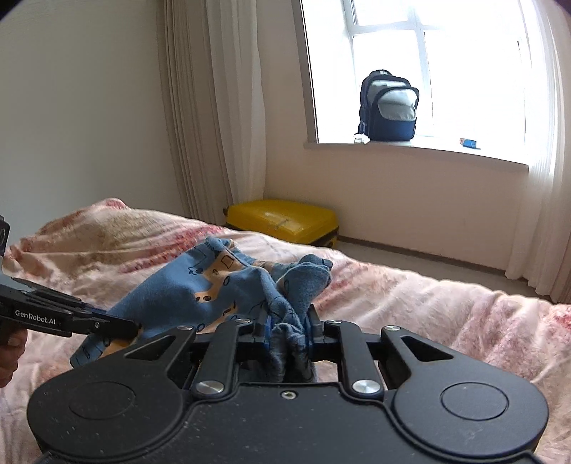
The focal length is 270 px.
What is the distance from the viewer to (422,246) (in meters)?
1.29

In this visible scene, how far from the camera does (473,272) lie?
1114mm

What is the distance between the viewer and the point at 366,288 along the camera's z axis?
0.28 metres

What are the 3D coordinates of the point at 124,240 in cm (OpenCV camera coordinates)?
(-33.8, -0.9, 46.7)

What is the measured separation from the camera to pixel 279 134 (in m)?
1.49

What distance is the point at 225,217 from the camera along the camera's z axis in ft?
6.21

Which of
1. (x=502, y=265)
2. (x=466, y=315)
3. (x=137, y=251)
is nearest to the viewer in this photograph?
(x=466, y=315)

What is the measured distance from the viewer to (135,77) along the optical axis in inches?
57.20

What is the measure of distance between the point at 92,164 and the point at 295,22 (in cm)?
159.7

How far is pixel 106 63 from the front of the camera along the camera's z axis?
1.22 meters

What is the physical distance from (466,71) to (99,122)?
248.7cm

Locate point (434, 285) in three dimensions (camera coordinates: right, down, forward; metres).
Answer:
(0.161, 0.045, 0.263)

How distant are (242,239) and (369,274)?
8.37 inches

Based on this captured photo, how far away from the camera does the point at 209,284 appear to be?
0.639 feet

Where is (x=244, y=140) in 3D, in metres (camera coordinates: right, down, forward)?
(-0.267, -0.619, 1.481)

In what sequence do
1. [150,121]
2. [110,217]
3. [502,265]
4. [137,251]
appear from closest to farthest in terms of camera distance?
[137,251], [110,217], [502,265], [150,121]

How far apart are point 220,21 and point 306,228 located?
4.733 ft

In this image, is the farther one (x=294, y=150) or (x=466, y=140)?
(x=294, y=150)

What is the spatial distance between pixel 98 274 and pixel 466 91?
77.26 inches

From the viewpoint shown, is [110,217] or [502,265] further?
[502,265]

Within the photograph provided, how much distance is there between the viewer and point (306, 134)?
140.6 centimetres

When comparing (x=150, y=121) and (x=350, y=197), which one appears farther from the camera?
(x=150, y=121)

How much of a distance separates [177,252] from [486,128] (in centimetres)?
177.5
